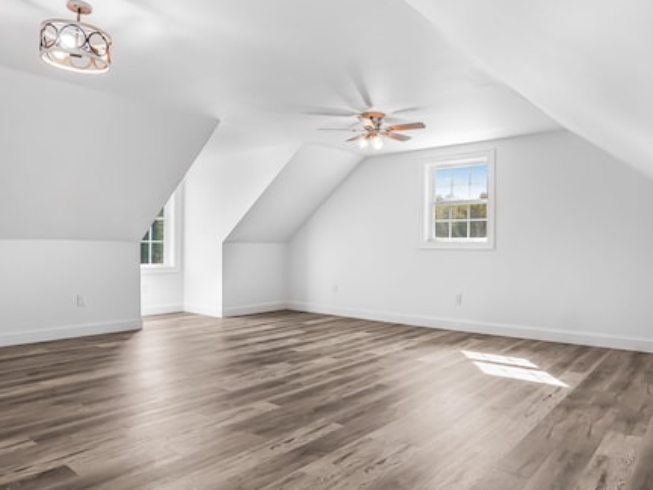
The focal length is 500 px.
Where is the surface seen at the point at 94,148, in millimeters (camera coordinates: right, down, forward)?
(-2187, -908, 4844)

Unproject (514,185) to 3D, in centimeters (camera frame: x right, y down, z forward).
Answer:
(221, -70, 580)

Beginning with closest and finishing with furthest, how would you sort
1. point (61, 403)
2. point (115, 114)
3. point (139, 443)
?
1. point (139, 443)
2. point (61, 403)
3. point (115, 114)

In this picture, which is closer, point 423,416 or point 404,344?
point 423,416

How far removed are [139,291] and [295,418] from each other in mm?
3877

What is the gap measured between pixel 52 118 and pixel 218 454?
3310 mm

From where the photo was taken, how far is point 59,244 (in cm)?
565

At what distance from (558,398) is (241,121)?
3962mm

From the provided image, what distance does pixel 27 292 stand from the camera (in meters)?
5.42

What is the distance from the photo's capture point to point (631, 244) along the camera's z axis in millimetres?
4978

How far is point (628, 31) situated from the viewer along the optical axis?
1.32 m

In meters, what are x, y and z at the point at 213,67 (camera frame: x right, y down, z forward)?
(-0.82, -1.30, 3.71)

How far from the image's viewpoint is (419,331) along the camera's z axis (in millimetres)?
6150

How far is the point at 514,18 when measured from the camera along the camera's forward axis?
1718 millimetres

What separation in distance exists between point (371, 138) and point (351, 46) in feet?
6.15

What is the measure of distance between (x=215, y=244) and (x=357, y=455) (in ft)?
17.3

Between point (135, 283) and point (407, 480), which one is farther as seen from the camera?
point (135, 283)

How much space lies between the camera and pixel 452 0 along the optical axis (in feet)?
5.87

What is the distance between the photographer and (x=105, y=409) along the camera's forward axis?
3.29 m

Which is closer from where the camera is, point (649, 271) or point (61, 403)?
point (61, 403)

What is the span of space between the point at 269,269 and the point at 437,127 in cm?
376

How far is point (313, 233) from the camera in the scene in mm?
7940

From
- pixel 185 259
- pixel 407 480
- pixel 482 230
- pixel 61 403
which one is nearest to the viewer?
pixel 407 480
